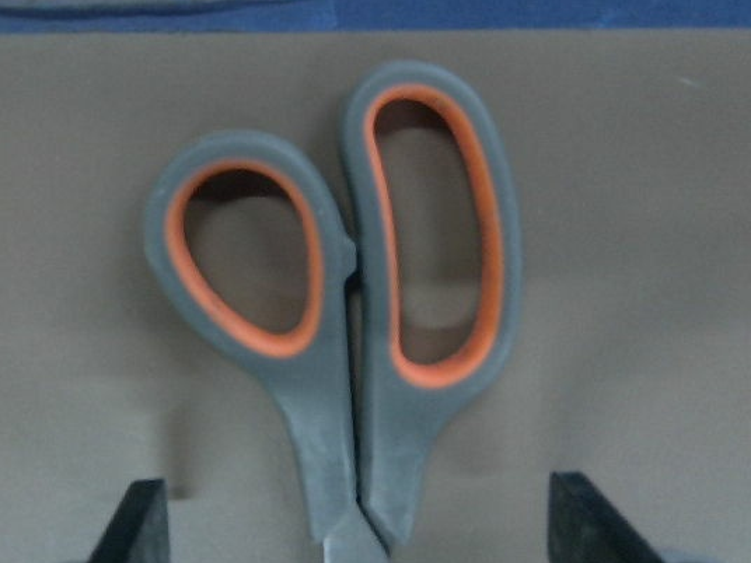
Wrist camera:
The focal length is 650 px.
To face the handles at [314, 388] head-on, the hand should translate 1 centimeter left and 3 centimeters up.
